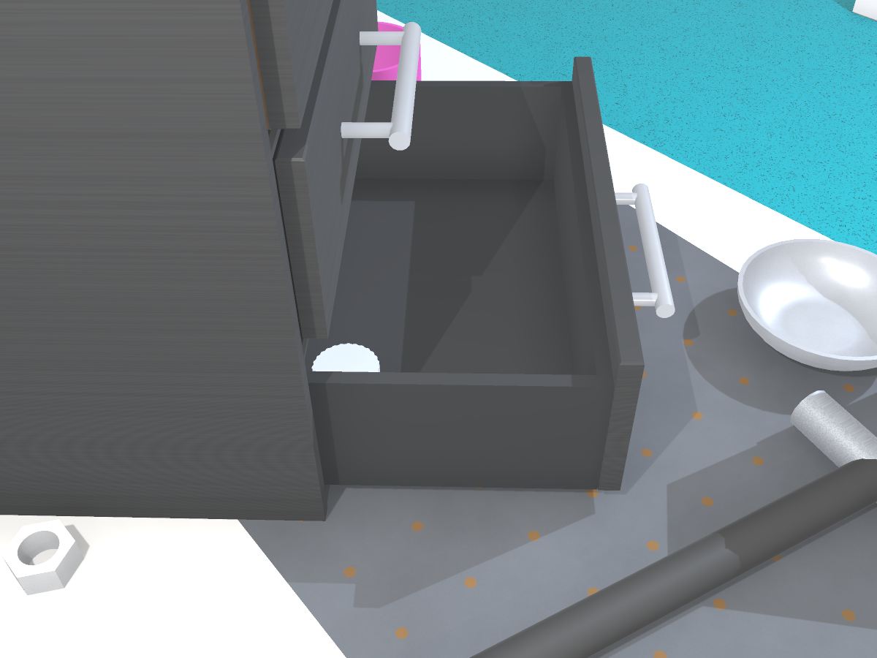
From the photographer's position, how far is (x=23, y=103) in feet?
1.132

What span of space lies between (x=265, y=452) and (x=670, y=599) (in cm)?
21.3

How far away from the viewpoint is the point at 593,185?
0.556 m

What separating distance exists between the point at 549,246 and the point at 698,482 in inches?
8.24

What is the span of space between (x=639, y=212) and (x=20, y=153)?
1.259 ft

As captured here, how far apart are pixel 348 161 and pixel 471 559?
22.3cm

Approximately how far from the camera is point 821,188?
1912mm

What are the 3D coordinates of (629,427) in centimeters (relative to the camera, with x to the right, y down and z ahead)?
(9.7, 5.0, 48.1)

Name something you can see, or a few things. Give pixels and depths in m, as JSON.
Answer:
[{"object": "nut", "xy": [36, 544], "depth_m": 0.503}]

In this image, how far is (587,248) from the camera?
0.542 metres

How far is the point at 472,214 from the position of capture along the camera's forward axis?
699mm

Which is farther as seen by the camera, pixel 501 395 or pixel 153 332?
pixel 501 395

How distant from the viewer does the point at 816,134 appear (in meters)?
2.059

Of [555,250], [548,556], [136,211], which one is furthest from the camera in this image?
[555,250]

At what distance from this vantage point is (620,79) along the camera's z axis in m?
2.242

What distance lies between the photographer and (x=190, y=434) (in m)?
0.473

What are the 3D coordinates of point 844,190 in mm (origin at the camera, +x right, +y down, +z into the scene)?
(818, -279, 1907)

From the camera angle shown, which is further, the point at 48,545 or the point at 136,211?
the point at 48,545
